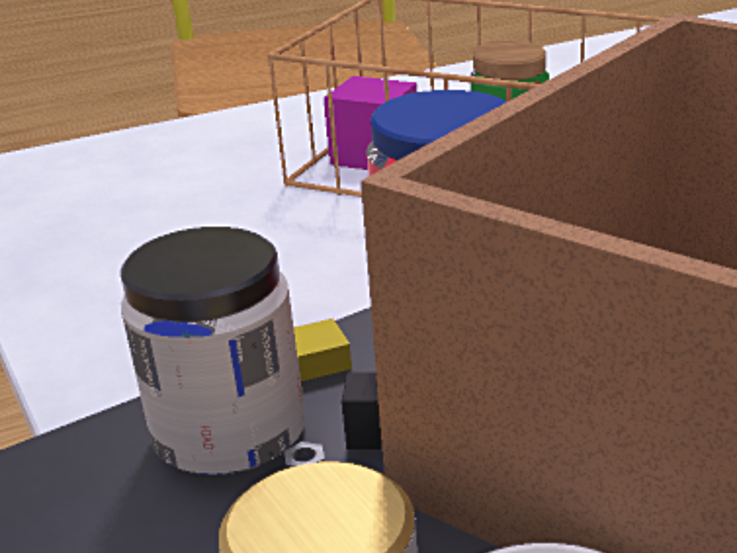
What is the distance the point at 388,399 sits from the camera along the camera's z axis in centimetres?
49.3

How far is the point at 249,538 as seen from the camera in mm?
457

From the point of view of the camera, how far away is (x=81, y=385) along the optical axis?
635 millimetres

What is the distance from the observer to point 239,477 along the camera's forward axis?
549mm

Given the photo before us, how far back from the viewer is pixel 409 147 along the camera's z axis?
0.543 m

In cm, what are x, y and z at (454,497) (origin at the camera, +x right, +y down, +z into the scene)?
(4.0, 10.4, 49.2)

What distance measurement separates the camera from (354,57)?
1.899 metres

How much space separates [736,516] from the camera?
389 millimetres

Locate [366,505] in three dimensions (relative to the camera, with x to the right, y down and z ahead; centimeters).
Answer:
(-0.1, 10.1, 46.9)

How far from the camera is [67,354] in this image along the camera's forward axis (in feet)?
2.185

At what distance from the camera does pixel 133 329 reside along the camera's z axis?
0.519 metres
